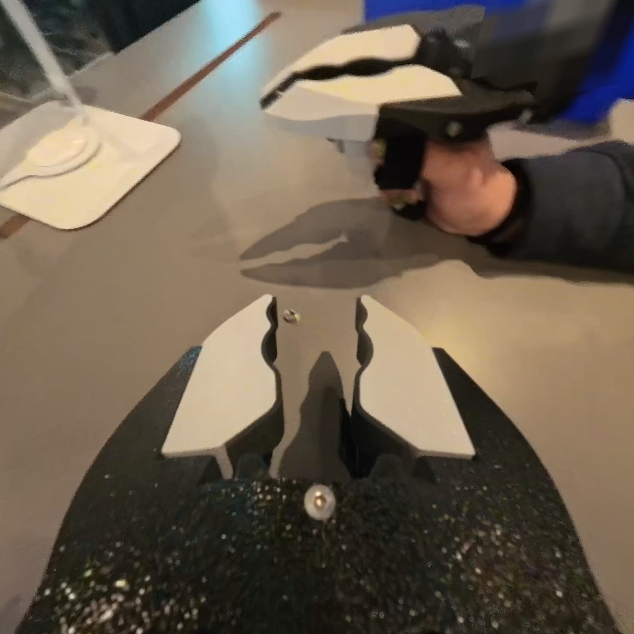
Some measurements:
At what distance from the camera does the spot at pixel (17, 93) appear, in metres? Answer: 1.773 m
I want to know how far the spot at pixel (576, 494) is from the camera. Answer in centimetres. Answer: 14.8 cm
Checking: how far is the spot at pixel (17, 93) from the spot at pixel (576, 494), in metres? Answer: 3.119 m
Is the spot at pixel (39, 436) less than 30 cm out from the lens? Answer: yes
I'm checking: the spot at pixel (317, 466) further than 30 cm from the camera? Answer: no
